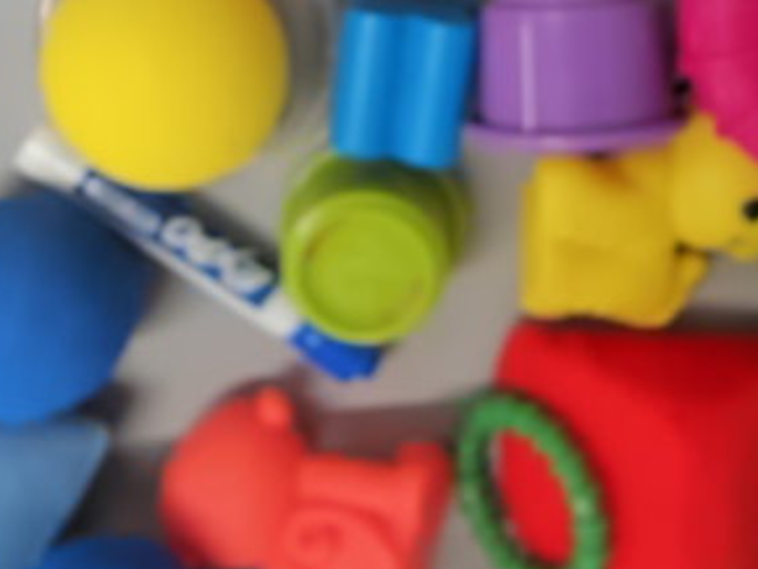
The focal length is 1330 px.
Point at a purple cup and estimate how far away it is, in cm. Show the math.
Location: (575, 58)
Endpoints: (481, 69), (672, 69)
Span in pixels = 672 - 481 = 191 px
True span ≈ 4.9 cm
Distance from the camera = focal length * true span / span in pixels = 1330 * 4.9 / 191 = 34.1 cm
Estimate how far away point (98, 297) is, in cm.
36.0
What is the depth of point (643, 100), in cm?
33.3
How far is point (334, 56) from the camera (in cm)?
37.2
